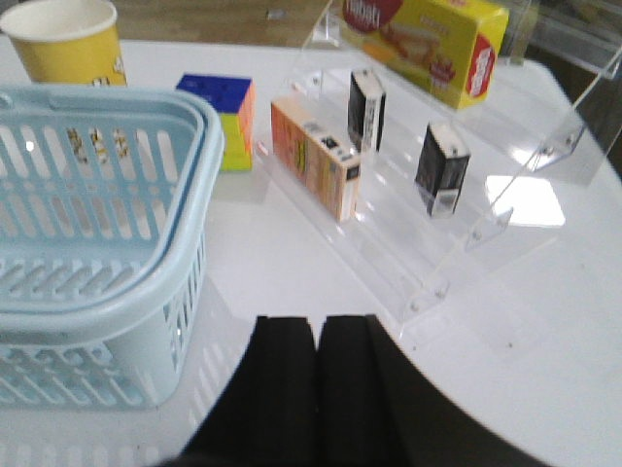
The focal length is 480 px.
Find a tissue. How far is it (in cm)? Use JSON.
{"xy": [442, 168], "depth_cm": 40.4}
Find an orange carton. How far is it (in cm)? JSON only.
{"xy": [316, 157], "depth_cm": 52.2}
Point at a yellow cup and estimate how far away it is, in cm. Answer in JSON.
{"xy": [71, 40], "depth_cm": 48.6}
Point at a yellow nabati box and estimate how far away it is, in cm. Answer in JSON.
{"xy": [437, 40], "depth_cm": 43.4}
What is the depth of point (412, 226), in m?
0.55
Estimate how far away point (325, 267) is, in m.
0.50
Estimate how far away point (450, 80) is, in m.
0.44
